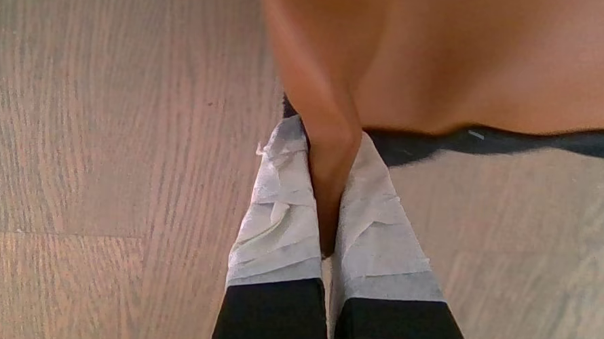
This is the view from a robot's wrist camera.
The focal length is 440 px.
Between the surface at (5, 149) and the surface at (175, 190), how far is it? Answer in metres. 0.119 metres
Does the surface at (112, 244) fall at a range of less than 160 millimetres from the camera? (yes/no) no
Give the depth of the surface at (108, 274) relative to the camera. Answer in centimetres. 34.5 centimetres
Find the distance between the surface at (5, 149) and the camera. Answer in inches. 11.4 inches
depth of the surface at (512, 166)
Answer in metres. 0.420 metres
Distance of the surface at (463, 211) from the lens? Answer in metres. 0.425 metres
